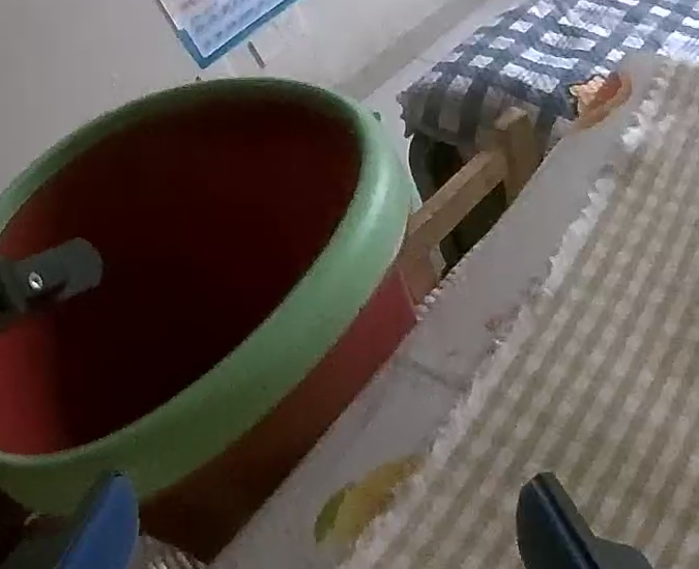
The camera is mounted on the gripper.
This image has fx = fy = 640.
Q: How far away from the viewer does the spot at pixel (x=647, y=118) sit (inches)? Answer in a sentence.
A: The range from the camera to the spot at pixel (x=647, y=118) is 11.5 inches.
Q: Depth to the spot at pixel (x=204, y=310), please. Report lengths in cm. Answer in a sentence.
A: The camera is separated from the spot at pixel (x=204, y=310) by 43.1 centimeters.
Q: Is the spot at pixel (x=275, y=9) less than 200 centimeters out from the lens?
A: yes
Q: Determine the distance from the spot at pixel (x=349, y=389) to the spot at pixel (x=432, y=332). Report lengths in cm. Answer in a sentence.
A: The distance from the spot at pixel (x=349, y=389) to the spot at pixel (x=432, y=332) is 4.1 centimeters.
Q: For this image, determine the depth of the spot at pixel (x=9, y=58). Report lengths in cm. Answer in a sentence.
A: The spot at pixel (x=9, y=58) sits 120.8 centimeters from the camera.
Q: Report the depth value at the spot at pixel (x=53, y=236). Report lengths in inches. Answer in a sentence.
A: The distance from the camera to the spot at pixel (x=53, y=236) is 14.0 inches.
